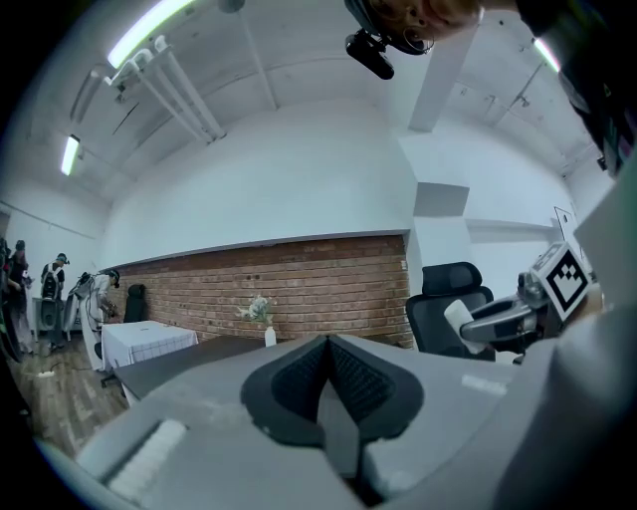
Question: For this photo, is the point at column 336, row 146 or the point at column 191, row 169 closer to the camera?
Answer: point at column 336, row 146

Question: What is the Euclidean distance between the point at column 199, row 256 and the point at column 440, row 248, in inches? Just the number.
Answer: 70.5

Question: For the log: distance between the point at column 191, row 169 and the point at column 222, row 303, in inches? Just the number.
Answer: 57.8

